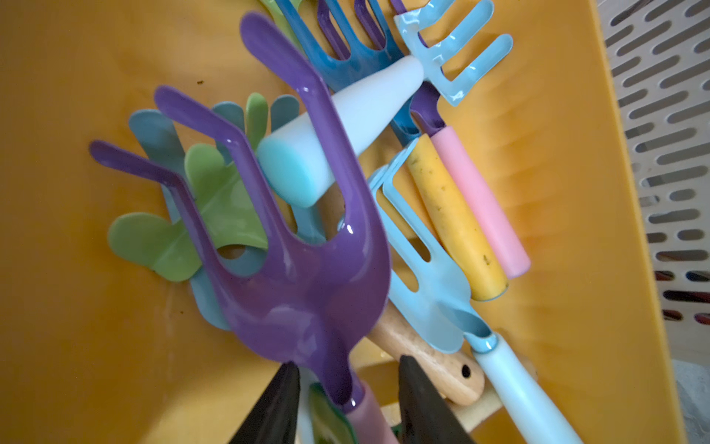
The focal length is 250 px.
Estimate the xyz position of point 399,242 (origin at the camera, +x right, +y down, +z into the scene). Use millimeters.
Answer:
(27, 8, 130)

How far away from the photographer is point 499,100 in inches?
7.06

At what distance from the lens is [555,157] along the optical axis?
153 millimetres

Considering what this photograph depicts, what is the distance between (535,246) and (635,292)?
0.047 meters

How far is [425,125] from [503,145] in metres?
0.062

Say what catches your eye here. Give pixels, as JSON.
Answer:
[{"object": "hand rake", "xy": [303, 292]}]

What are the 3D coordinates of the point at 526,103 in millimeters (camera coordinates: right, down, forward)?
(118, -77, 165)

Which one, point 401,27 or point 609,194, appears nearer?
point 609,194

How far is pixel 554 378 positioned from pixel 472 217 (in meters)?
0.103

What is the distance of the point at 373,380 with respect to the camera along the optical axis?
13.6cm

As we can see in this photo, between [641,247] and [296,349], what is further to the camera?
[641,247]

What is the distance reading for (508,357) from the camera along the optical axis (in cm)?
12.1

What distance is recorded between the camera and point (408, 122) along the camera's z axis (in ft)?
0.527

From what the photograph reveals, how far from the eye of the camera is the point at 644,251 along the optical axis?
0.122 m

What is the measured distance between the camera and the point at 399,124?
0.522 ft

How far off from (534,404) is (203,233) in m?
0.167

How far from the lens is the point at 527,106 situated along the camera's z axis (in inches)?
6.52

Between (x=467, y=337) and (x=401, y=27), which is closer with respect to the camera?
(x=467, y=337)
